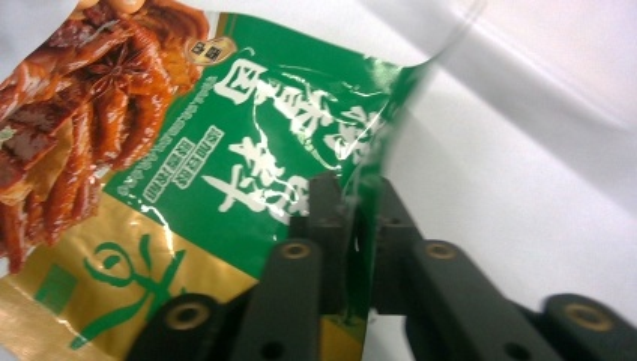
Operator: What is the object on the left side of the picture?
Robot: A green and gold food packet
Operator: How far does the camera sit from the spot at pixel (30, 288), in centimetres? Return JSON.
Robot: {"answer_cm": 11.6}
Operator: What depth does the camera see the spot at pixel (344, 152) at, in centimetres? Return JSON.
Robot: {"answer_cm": 11.6}
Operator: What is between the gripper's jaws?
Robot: The edge of the shiny food packet is between the gripper's jaws.
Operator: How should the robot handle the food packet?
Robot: Pinch it firmly by its edge and lift it gently so the thin, slick packaging doesn't slip or tear.
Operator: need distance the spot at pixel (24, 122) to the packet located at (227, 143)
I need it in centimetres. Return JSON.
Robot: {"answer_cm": 9.4}
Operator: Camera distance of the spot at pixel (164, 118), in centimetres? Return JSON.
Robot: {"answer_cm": 13.5}
